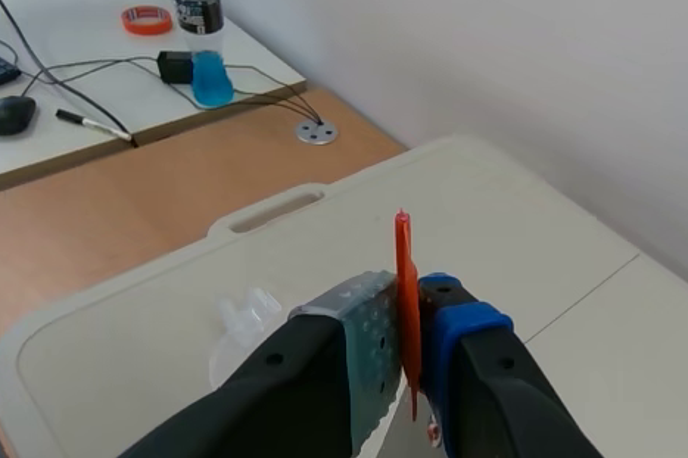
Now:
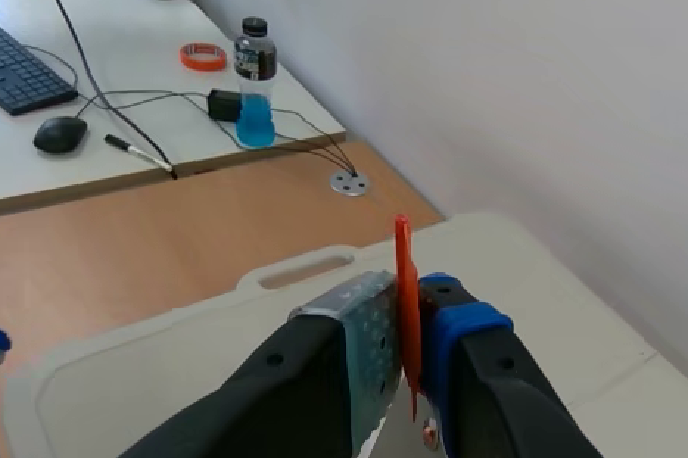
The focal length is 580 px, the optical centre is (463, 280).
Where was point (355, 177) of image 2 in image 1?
[321, 125]
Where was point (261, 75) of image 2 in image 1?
[208, 28]
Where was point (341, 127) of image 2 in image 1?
[300, 76]
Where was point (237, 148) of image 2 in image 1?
[196, 109]
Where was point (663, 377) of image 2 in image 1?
[649, 275]
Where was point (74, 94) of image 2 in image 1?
[16, 73]
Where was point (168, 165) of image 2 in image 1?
[127, 134]
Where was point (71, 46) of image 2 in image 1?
[5, 24]
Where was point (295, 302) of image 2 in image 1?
[268, 242]
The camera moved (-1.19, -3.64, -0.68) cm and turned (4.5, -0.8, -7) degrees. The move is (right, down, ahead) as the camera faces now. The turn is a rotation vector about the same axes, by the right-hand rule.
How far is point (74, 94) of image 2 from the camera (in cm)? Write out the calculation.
Same point in image 1: (16, 73)
Lens distortion: too large to triangulate
Depth by eye ≈ 103.4 cm
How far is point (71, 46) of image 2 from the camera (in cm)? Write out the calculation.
Same point in image 1: (5, 24)
Lens distortion: too large to triangulate
Depth by eye ≈ 114.9 cm
